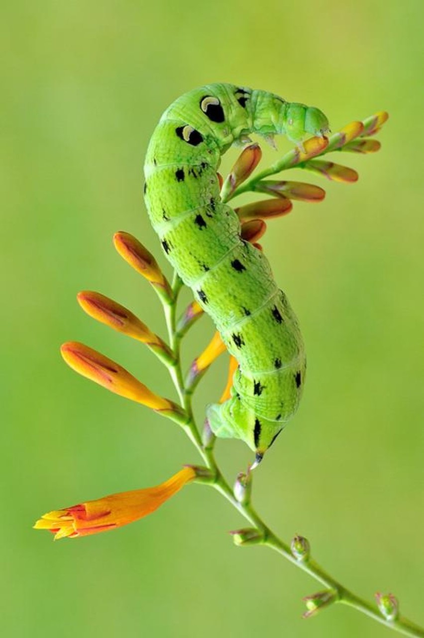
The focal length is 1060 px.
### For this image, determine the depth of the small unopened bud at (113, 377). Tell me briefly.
About 15.9 centimetres.

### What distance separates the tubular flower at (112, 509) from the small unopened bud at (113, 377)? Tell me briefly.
Best guess: 2.0 centimetres.

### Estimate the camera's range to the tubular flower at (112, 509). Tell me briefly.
15.4 centimetres.

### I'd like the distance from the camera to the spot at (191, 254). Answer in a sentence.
It's 16.3 centimetres away.

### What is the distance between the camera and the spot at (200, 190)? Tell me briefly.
Roughly 16.4 centimetres.

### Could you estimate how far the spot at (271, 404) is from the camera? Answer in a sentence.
It's roughly 16.7 centimetres from the lens.

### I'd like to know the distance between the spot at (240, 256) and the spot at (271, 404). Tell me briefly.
2.4 centimetres

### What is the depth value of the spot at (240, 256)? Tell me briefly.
Depth: 16.4 centimetres.

